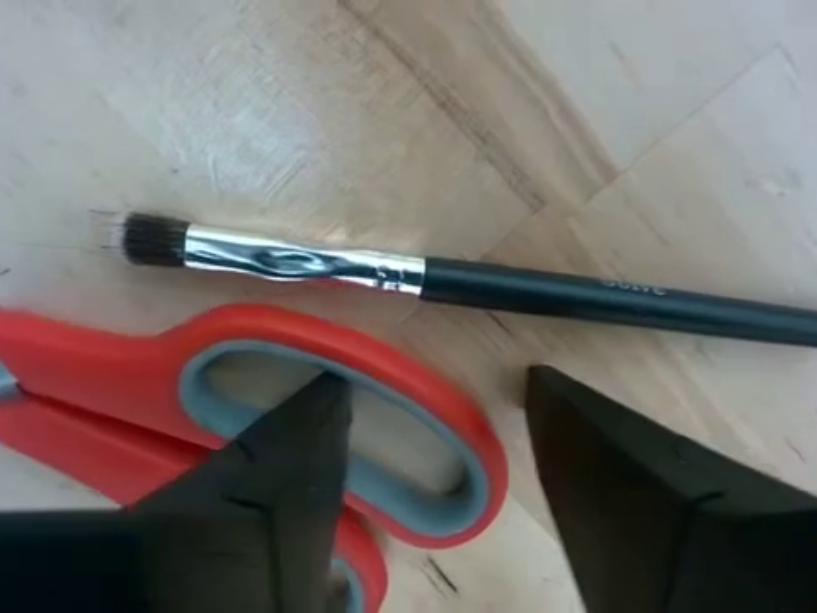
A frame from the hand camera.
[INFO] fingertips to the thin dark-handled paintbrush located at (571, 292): 1.3 inches
